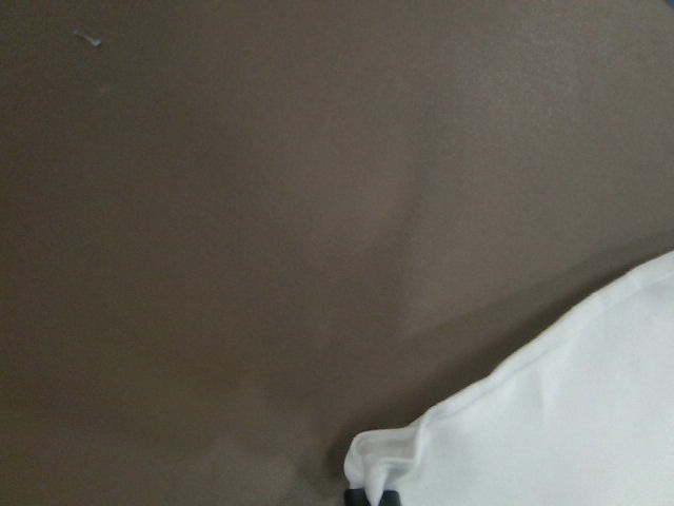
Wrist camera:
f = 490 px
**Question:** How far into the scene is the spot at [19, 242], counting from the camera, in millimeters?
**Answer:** 141 millimeters

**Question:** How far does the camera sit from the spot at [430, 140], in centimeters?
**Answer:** 16.5 centimeters

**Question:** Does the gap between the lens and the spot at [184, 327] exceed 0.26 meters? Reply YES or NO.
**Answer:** NO

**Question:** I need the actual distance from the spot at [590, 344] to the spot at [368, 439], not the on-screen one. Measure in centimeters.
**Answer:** 9.0 centimeters

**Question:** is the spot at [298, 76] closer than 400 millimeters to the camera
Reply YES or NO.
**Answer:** YES

